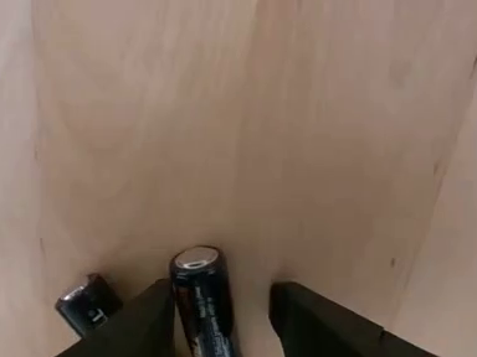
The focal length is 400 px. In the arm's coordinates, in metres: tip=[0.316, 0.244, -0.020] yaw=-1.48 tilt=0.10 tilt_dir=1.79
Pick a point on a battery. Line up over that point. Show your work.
Battery: at (206, 324)
Where the gripper would land: (235, 297)
Offset right in the picture ≈ -0.007 m
Offset up in the picture ≈ 0.003 m
Picture right, in the arm's axes = (cos(yaw), sin(yaw)) = (cos(-1.48), sin(-1.48)) = (0.091, -0.996)
Picture up, in the arm's axes = (-sin(yaw), cos(yaw)) = (0.996, 0.091)
Move = offset right · picture right + offset up · picture up = -0.007 · (0.091, -0.996) + 0.003 · (0.996, 0.091) = (0.002, 0.007) m
New position = tip + move = (0.316, 0.244) + (0.002, 0.007) = (0.318, 0.251) m
Length of the move = √(0.002² + 0.007²) = 0.007 m
Lined up before the move (within 0.02 m)? 0.007 < 0.02, so yes
